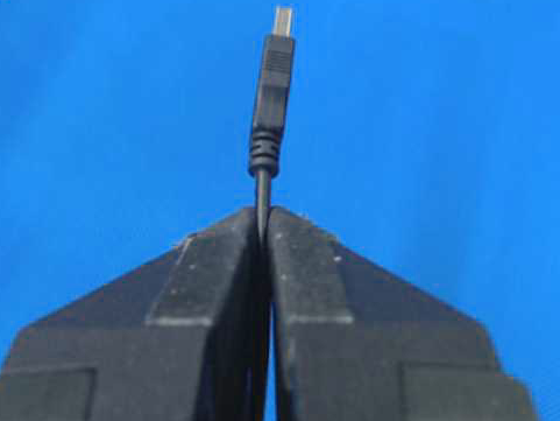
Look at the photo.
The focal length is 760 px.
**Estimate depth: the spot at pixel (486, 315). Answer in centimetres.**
23.7 cm

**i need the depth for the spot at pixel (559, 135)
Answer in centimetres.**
27.0 cm

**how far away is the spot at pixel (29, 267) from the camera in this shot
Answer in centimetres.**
23.2 cm

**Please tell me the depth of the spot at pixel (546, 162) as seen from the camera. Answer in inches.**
10.4 in

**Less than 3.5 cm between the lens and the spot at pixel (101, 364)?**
no

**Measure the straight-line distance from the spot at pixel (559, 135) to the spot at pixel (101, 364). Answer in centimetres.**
23.3 cm

